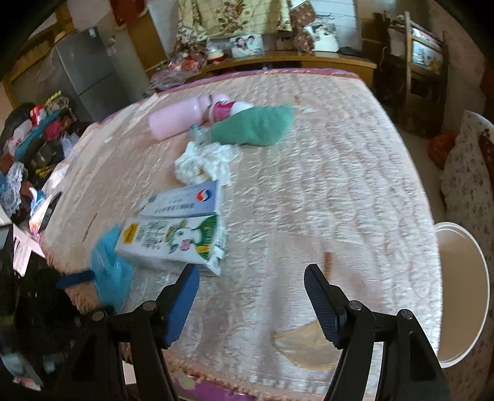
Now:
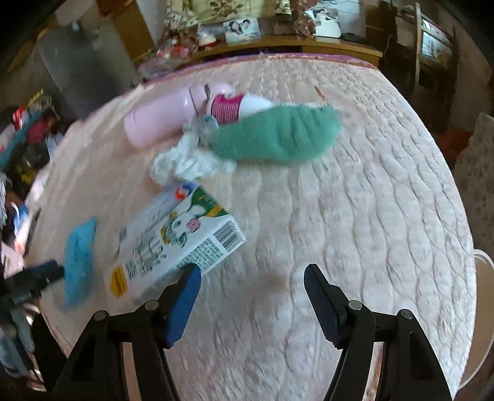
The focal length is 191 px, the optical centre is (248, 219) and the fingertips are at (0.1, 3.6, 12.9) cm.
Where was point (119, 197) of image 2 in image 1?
[141, 171]
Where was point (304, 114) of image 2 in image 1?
[268, 110]
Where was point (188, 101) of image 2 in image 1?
[197, 107]
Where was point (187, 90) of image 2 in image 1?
[196, 99]
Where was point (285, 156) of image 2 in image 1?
[257, 139]
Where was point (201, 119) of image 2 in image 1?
[205, 121]
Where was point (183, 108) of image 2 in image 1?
[193, 112]
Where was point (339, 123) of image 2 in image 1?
[292, 114]
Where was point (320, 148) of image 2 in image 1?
[279, 131]
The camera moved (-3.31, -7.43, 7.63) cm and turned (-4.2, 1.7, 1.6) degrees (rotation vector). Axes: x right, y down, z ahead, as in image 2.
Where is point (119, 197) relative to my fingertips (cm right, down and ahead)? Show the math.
Same point in image 1: (141, 171)
Lens distortion: too large to triangulate
Estimated depth ~ 22.4 cm
Right of the camera ~ -18.4 cm
Down from the camera ~ -3.1 cm
Offset = (right, down, depth) - fingertips = (-18.4, -3.1, 22.4) - (0.1, 3.6, 12.9) = (-18.5, -6.7, 9.5) cm
Would the fingertips close on that exact spot? no
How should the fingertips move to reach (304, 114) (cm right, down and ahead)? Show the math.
Same point in image 1: (268, 110)
Lens distortion: too large to triangulate
Estimated depth ~ 14.4 cm
Right of the camera ~ 4.9 cm
Down from the camera ~ -9.2 cm
Offset = (right, down, depth) - fingertips = (4.9, -9.2, 14.4) - (0.1, 3.6, 12.9) = (4.8, -12.8, 1.5) cm
Would the fingertips close on that exact spot? no
